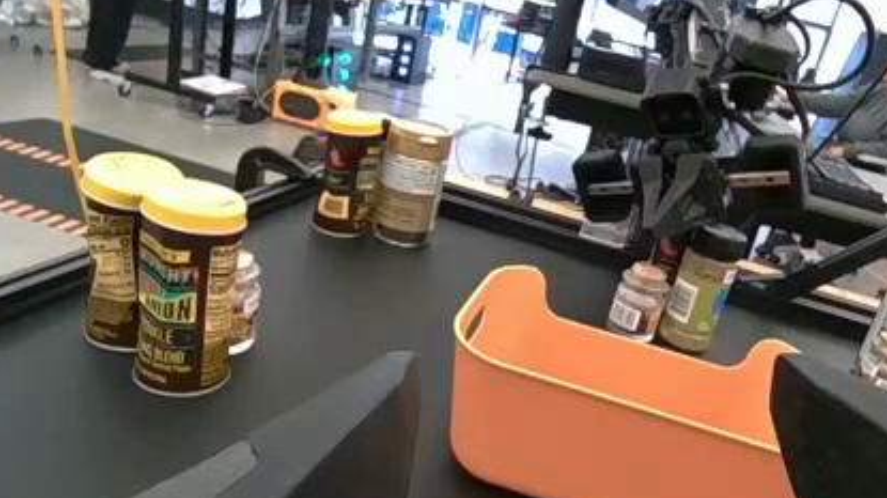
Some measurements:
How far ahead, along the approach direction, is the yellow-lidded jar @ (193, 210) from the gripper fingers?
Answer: Around 9.2 in forward.
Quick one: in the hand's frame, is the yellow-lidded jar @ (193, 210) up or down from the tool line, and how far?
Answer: The gripper should go 1.3 in down.
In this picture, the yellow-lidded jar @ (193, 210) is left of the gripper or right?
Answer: Left, no doubt.
